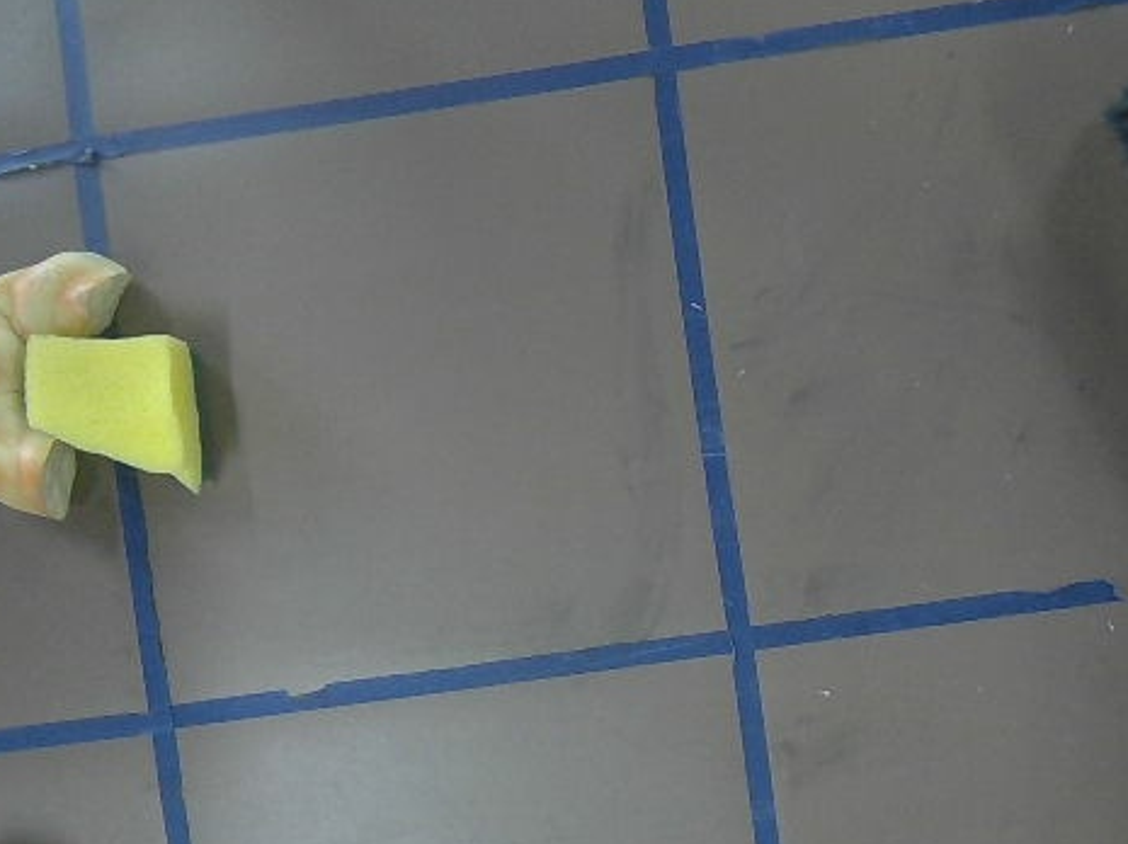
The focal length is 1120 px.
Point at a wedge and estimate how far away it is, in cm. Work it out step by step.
Pixel: (112, 406)
Edges: (25, 413), (200, 413)
Size in the image = 200 - 25 = 175 px
Actual size ~ 6.6 cm
Depth = focal length * actual size / size in the image = 1120 * 6.6 / 175 = 42.2 cm
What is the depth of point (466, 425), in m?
0.465
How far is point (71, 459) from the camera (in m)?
0.462
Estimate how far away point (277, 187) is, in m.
0.465
